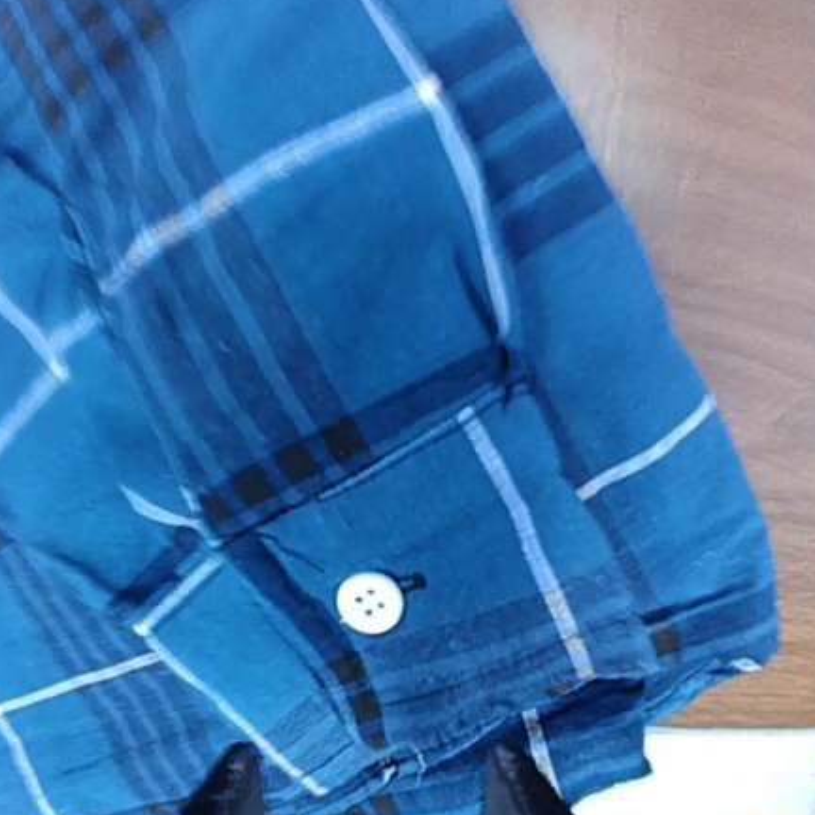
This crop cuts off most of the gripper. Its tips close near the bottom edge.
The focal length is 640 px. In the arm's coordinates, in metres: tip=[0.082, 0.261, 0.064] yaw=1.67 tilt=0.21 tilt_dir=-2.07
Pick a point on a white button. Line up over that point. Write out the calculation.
White button: pixel (368, 602)
Going straight down, the gripper lands at: (405, 643)
Offset right in the picture ≈ -0.008 m
Offset up in the picture ≈ 0.008 m
Picture right, in the arm's axes = (cos(yaw), sin(yaw)) = (cos(1.67), sin(1.67)) = (-0.099, 0.995)
Picture up, in the arm's axes = (-sin(yaw), cos(yaw)) = (-0.995, -0.099)
Move = offset right · picture right + offset up · picture up = -0.008 · (-0.099, 0.995) + 0.008 · (-0.995, -0.099) = (-0.007, -0.009) m
New position = tip + move = (0.082, 0.261) + (-0.007, -0.009) = (0.075, 0.252) m
Distance to move = √((-0.007)² + (-0.009)²) = 0.011 m
Lined up already (within 0.02 m)? 0.011 < 0.02, so yes
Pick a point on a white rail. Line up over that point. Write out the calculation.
White rail: pixel (806, 766)
Going straight down, the gripper lands at: (405, 643)
Offset right in the picture ≈ 0.123 m
Offset up in the picture ≈ -0.063 m
Picture right, in the arm's axes = (cos(yaw), sin(yaw)) = (cos(1.67), sin(1.67)) = (-0.099, 0.995)
Picture up, in the arm's axes = (-sin(yaw), cos(yaw)) = (-0.995, -0.099)
Move = offset right · picture right + offset up · picture up = 0.123 · (-0.099, 0.995) + (-0.063) · (-0.995, -0.099) = (0.051, 0.129) m
New position = tip + move = (0.082, 0.261) + (0.051, 0.129) = (0.133, 0.390) m
Distance to move = √(0.051² + 0.129²) = 0.139 m
Lined up already (within 0.02 m)? 0.139 ≥ 0.02, so no
